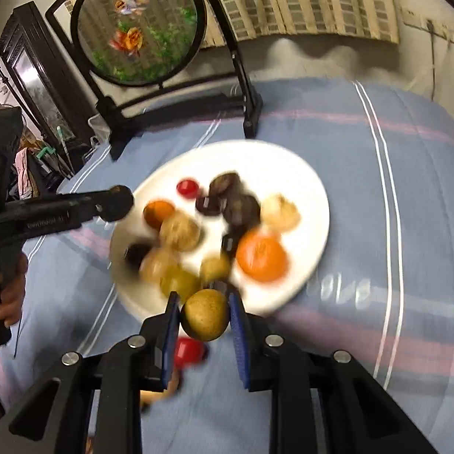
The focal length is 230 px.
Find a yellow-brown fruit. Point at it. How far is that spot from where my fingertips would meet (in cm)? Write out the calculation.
Where the fingertips would meet: pixel (208, 303), depth ≈ 12.9 cm
Yellow-brown fruit: pixel (205, 310), depth ≈ 10.8 cm
Ahead = object depth − fingertip depth = 10.8 − 12.9 = -2.1 cm
Right of the fingertips ≈ -0.2 cm
Down from the fingertips ≈ -0.2 cm
Distance = √(ahead² + right² + down²) = √((-2.1)² + (-0.2)² + (-0.2)²) = 2.1 cm
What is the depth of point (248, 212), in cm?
22.8
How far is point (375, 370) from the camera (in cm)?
12.2
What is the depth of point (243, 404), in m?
0.152
